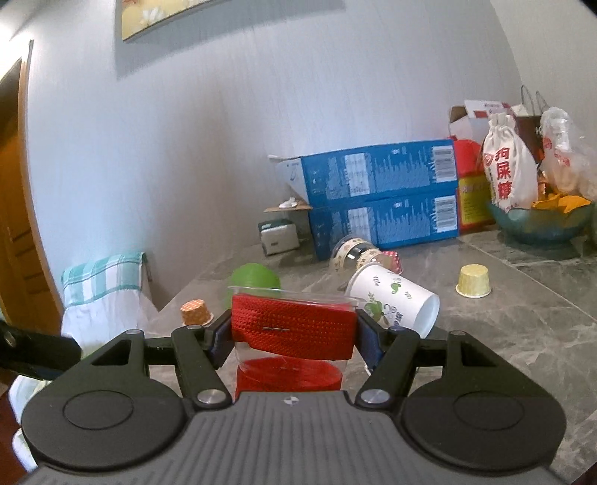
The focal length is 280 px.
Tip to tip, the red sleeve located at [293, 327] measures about 5.6 cm.
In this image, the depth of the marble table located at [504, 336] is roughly 20.6 cm.
